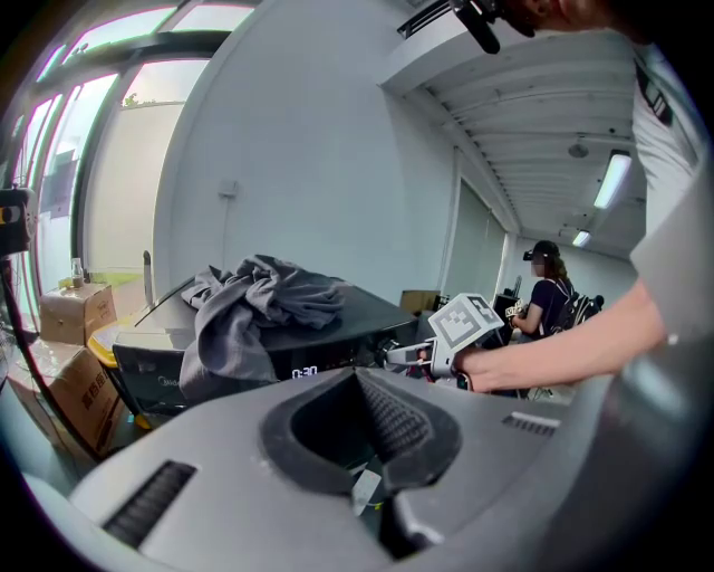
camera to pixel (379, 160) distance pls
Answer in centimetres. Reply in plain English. Pixel (379, 160) sits about 99 cm away.
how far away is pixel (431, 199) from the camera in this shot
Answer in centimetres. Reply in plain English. About 133 cm from the camera.
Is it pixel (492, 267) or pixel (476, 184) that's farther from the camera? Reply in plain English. Pixel (492, 267), I'd say.
